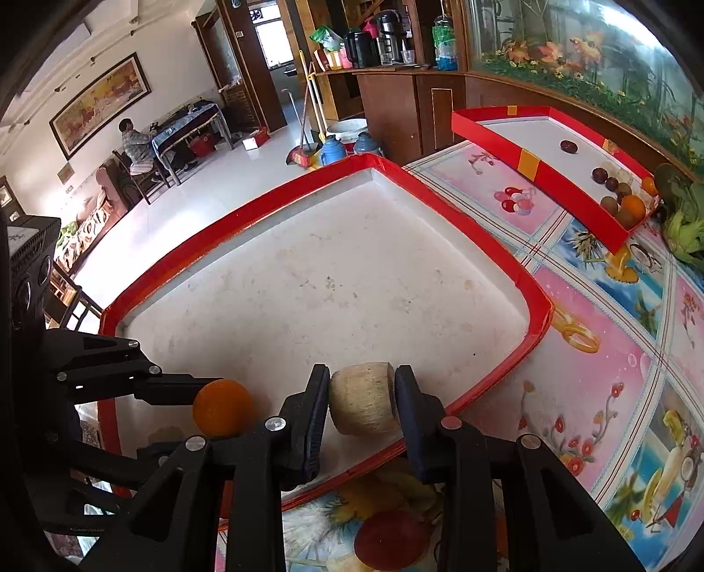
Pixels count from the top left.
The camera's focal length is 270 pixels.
At what distance from the camera does the surface at (163, 205) appear? Roughly is fine.
About 2343mm.
Can you measure the surface at (345, 536) to the surface at (462, 340)? Roughly is fine.
About 127mm.
the depth at the surface at (174, 115)? Roughly is fine.
About 2590mm.
